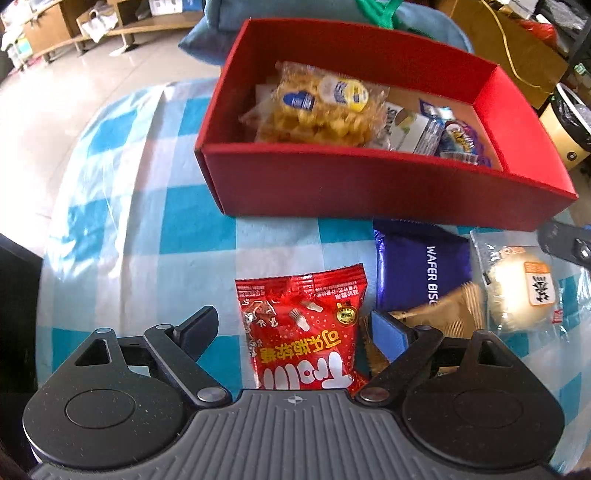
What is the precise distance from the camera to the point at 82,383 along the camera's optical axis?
52mm

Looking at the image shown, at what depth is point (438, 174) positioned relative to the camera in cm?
13.6

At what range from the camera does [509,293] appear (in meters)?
0.140

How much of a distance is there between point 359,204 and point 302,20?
0.624 ft

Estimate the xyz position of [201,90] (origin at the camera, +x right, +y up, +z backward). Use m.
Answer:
(-0.096, 0.163, -0.238)

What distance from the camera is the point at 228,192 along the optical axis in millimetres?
160

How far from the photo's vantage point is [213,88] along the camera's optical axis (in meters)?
0.240

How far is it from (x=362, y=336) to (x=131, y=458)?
0.141 metres

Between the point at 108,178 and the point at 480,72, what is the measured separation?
404 millimetres

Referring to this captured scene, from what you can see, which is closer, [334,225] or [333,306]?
[333,306]

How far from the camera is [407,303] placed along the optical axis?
6.19 inches

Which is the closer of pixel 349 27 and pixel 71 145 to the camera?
pixel 349 27

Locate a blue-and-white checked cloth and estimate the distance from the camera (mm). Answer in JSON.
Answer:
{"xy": [148, 222], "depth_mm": 185}

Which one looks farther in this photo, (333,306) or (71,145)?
(71,145)

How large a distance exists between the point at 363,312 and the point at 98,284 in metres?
0.189

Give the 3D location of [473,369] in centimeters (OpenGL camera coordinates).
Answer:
(5.2, -3.5, -6.2)

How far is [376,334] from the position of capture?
0.127m

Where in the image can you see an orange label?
(539, 284)

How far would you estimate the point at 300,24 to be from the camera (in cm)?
19.8
